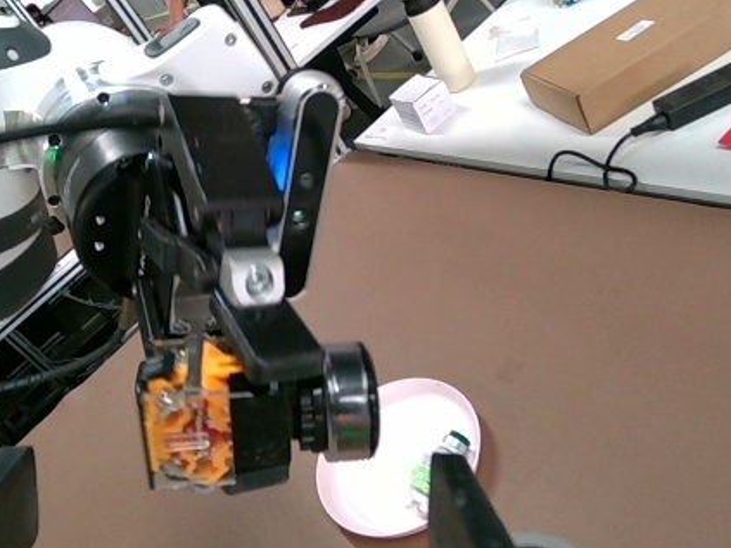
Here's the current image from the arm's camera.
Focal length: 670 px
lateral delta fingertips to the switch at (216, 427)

Left 0.012 m

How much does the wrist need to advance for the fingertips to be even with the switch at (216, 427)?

About 0.072 m

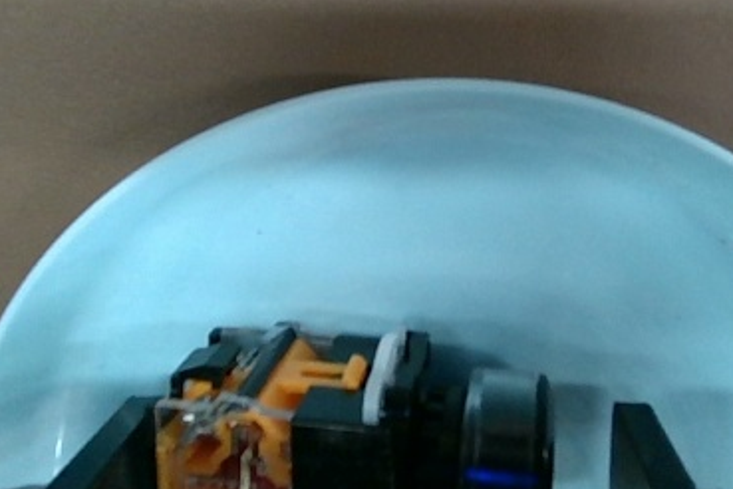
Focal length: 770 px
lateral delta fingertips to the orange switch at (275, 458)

Left 0.018 m

